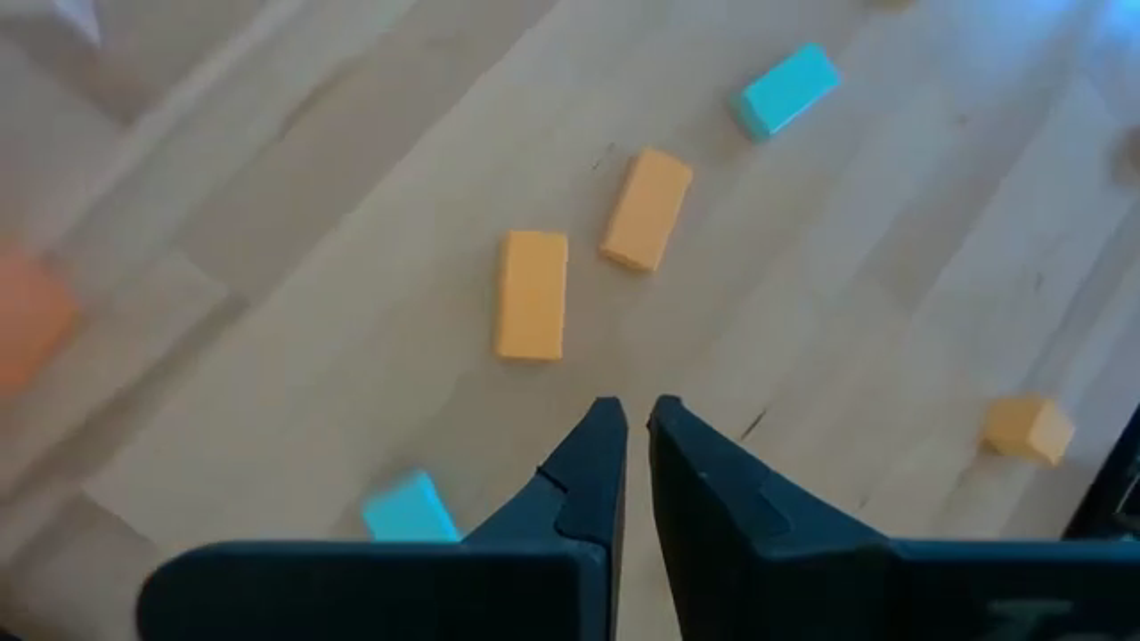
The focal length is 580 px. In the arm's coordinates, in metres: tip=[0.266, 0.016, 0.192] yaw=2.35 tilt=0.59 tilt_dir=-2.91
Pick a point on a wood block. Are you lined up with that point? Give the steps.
Wood block: at (1026, 433)
Going straight down, the gripper lands at: (471, 417)
Offset right in the image ~ 0.338 m
Offset up in the image ~ -0.011 m
Image right, in the arm's axes = (cos(yaw), sin(yaw)) = (cos(2.35), sin(2.35)) = (-0.703, 0.711)
Image up, in the arm's axes = (-sin(yaw), cos(yaw)) = (-0.711, -0.703)
Move = offset right * image right + offset up * image up = 0.338 * (-0.703, 0.711) + (-0.011) * (-0.711, -0.703) = (-0.230, 0.248) m
Target = tip + move = (0.266, 0.016) + (-0.230, 0.248) = (0.036, 0.264) m
Length of the move = sqrt((-0.230)**2 + 0.248**2) = 0.338 m
Lined up (within 0.02 m)? 0.338 >= 0.02, so no
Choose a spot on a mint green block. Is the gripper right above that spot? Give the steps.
Mint green block: at (797, 82)
Going straight down, the gripper lands at: (471, 417)
Offset right in the image ~ 0.183 m
Offset up in the image ~ 0.198 m
Image right, in the arm's axes = (cos(yaw), sin(yaw)) = (cos(2.35), sin(2.35)) = (-0.703, 0.711)
Image up, in the arm's axes = (-sin(yaw), cos(yaw)) = (-0.711, -0.703)
Move = offset right * image right + offset up * image up = 0.183 * (-0.703, 0.711) + 0.198 * (-0.711, -0.703) = (-0.269, -0.009) m
Target = tip + move = (0.266, 0.016) + (-0.269, -0.009) = (-0.003, 0.007) m
Length of the move = sqrt((-0.269)**2 + (-0.009)**2) = 0.269 m
Lined up (within 0.02 m)? 0.269 >= 0.02, so no
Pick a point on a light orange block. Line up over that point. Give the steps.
Light orange block: at (659, 178)
Going straight down, the gripper lands at: (471, 417)
Offset right in the image ~ 0.095 m
Offset up in the image ~ 0.129 m
Image right, in the arm's axes = (cos(yaw), sin(yaw)) = (cos(2.35), sin(2.35)) = (-0.703, 0.711)
Image up, in the arm's axes = (-sin(yaw), cos(yaw)) = (-0.711, -0.703)
Move = offset right * image right + offset up * image up = 0.095 * (-0.703, 0.711) + 0.129 * (-0.711, -0.703) = (-0.159, -0.023) m
Target = tip + move = (0.266, 0.016) + (-0.159, -0.023) = (0.107, -0.007) m
Length of the move = sqrt((-0.159)**2 + (-0.023)**2) = 0.161 m
Lined up before the move (within 0.02 m)? 0.161 >= 0.02, so no
